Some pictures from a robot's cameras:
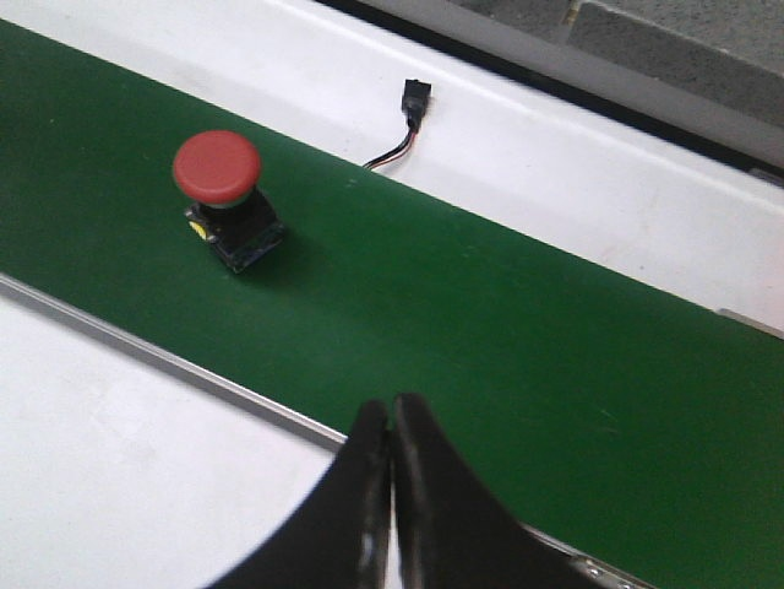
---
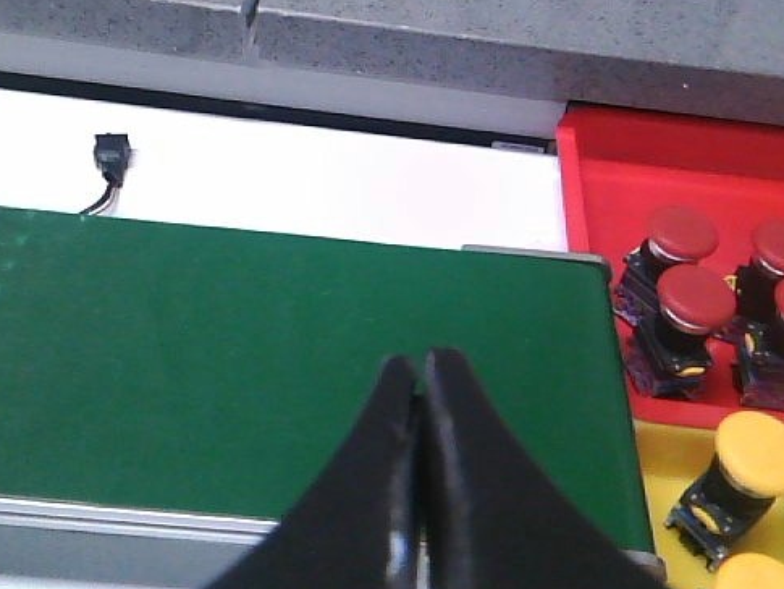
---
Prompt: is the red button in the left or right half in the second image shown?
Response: Right

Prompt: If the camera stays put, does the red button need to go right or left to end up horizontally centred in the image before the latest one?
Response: Right

